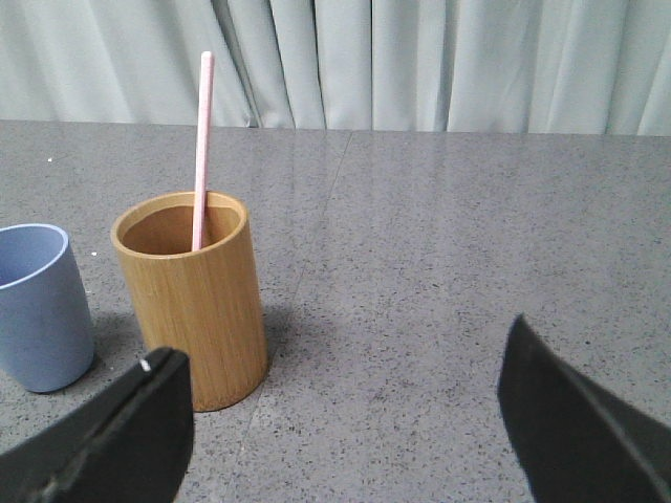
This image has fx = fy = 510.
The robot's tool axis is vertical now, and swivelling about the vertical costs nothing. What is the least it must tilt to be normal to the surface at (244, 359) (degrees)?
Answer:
90 deg
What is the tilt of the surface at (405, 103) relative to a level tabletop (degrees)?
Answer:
88 deg
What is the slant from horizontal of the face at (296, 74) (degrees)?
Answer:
90 deg
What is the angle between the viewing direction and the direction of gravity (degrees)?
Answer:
55 deg
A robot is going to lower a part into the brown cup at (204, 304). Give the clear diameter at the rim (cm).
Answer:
7.7 cm
